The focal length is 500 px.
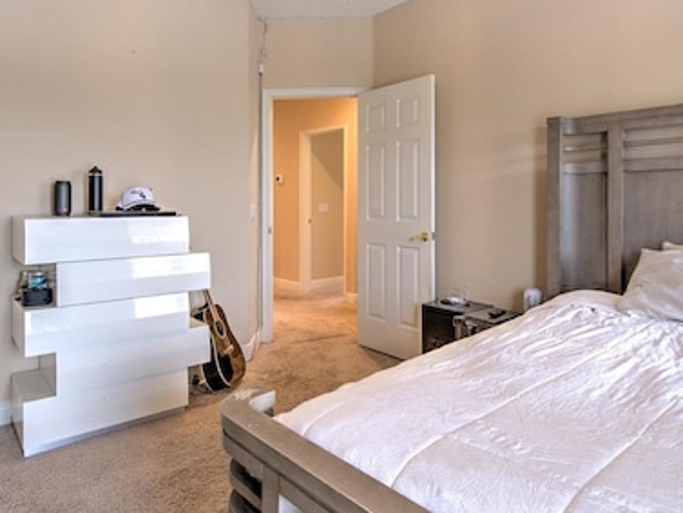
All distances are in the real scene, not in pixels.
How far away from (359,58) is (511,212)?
180 centimetres

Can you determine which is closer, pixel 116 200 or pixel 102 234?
pixel 102 234

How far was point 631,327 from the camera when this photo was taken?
6.26ft

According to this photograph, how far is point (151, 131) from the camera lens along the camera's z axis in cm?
312

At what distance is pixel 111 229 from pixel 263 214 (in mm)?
1744

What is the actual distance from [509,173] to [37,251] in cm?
266

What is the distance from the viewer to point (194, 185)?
11.0 ft

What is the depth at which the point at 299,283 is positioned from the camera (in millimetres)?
6540

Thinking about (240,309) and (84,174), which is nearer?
(84,174)

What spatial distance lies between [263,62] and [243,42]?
0.46 m

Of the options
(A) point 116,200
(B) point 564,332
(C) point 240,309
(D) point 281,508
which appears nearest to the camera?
(D) point 281,508

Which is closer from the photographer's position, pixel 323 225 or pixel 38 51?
pixel 38 51

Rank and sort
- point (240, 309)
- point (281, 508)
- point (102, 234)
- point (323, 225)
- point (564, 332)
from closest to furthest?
1. point (281, 508)
2. point (564, 332)
3. point (102, 234)
4. point (240, 309)
5. point (323, 225)

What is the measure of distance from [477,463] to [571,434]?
25 centimetres

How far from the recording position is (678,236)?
2.39m

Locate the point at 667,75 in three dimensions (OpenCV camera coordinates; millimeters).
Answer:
(1624, -910, 2465)

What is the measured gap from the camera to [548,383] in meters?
1.38

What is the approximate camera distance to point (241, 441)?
118 centimetres

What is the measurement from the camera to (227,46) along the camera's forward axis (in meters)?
3.43

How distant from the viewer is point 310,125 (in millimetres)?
6167

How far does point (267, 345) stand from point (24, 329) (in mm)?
2118

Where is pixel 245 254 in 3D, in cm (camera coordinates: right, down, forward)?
(-72, -2, 369)

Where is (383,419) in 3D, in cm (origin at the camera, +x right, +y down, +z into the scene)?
(9, 36, 114)
